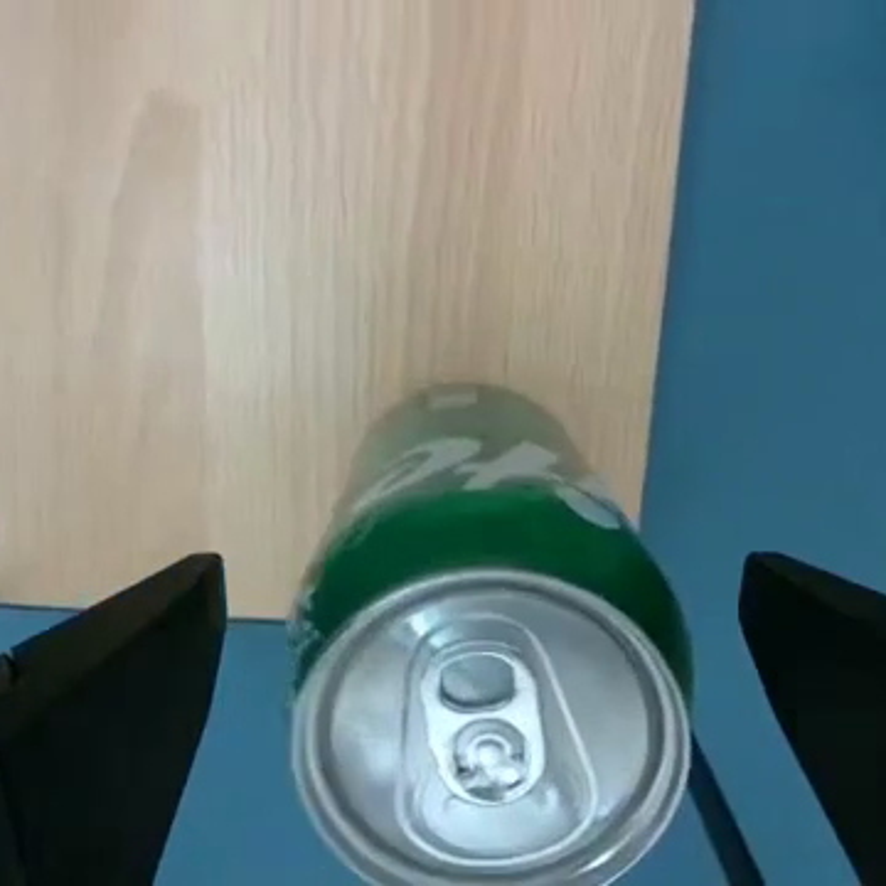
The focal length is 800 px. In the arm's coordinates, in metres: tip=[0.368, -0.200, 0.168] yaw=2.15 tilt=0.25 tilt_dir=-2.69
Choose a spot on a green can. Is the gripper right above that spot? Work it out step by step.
Green can: pixel (493, 653)
Where the gripper would land: (483, 584)
Offset right in the image ≈ -0.001 m
Offset up in the image ≈ -0.004 m
Image right, in the arm's axes = (cos(yaw), sin(yaw)) = (cos(2.15), sin(2.15)) = (-0.547, 0.837)
Image up, in the arm's axes = (-sin(yaw), cos(yaw)) = (-0.837, -0.547)
Move = offset right * image right + offset up * image up = -0.001 * (-0.547, 0.837) + (-0.004) * (-0.837, -0.547) = (0.004, 0.001) m
New position = tip + move = (0.368, -0.200) + (0.004, 0.001) = (0.372, -0.199) m
Distance to move = sqrt(0.004^2 + 0.001^2) = 0.004 m
Lined up (within 0.02 m)? 0.004 < 0.02, so yes
